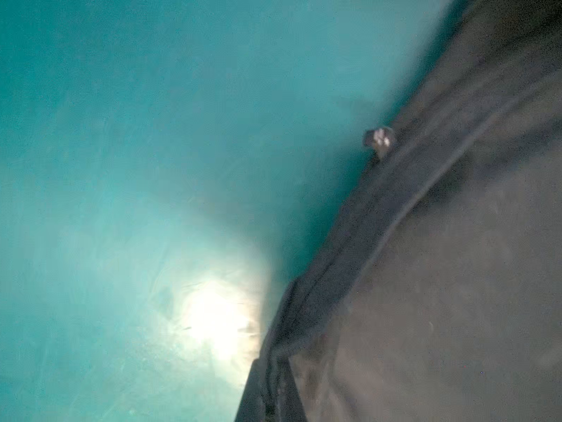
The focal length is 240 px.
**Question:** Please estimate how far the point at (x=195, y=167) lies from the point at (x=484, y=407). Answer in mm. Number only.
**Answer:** 215

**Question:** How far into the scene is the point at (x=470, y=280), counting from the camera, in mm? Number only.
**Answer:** 130

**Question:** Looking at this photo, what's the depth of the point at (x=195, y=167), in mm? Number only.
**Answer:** 144

